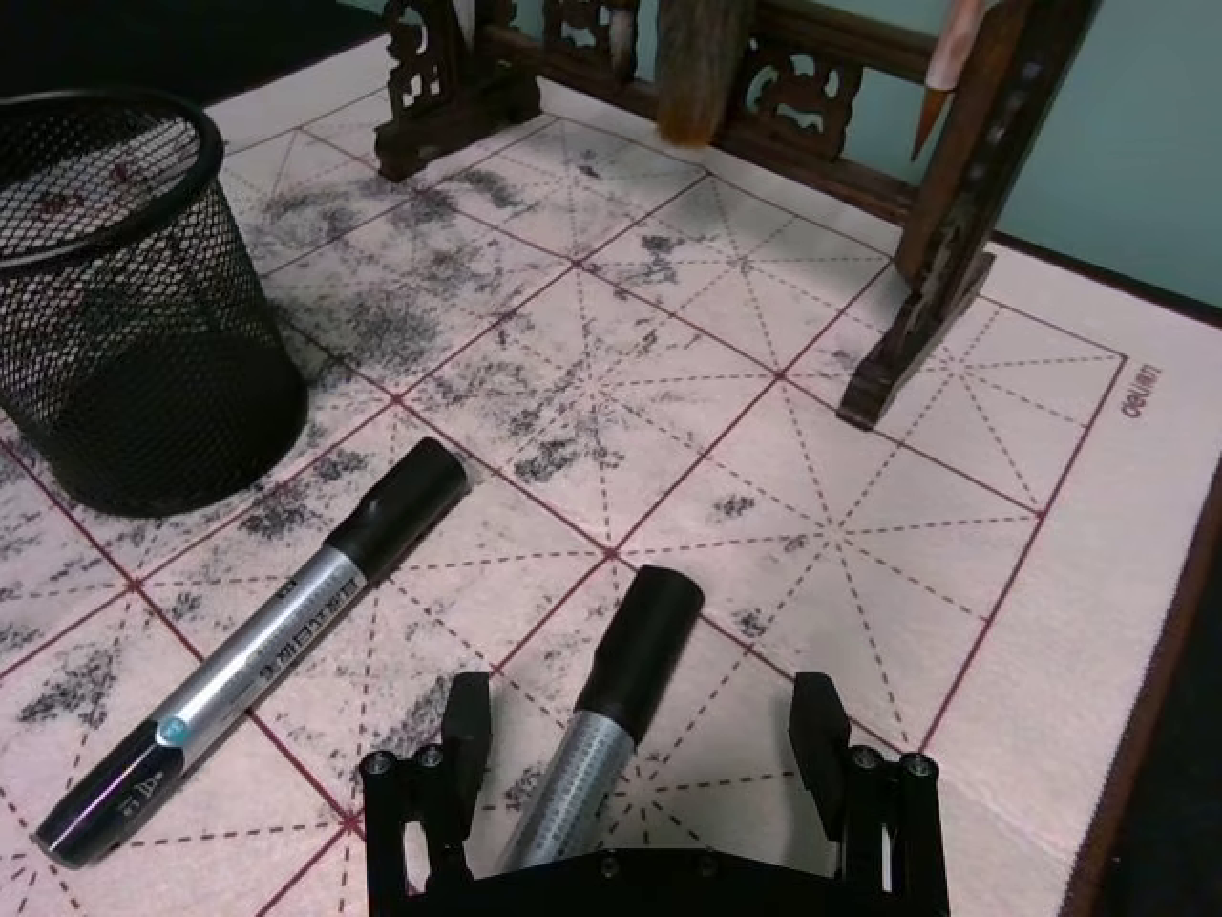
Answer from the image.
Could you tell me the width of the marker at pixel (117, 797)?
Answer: 1.6 cm
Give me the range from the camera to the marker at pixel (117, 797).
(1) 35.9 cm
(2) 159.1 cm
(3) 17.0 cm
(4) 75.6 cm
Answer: (3)
